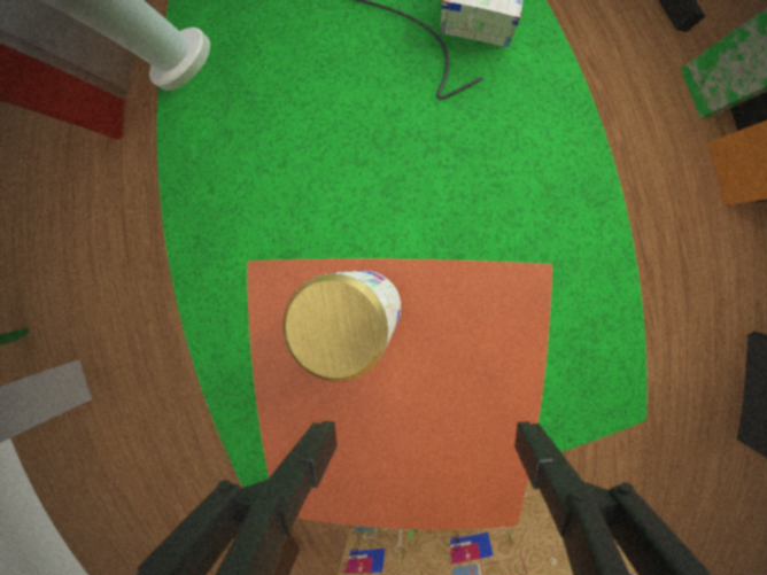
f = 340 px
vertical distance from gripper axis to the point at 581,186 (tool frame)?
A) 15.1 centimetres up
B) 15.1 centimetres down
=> A
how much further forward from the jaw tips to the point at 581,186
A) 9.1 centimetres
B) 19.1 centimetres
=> B
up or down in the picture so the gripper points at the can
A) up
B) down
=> A
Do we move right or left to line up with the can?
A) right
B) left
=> B
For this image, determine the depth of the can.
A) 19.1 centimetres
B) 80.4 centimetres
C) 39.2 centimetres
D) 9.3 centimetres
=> A
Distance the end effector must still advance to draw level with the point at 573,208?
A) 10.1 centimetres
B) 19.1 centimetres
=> B
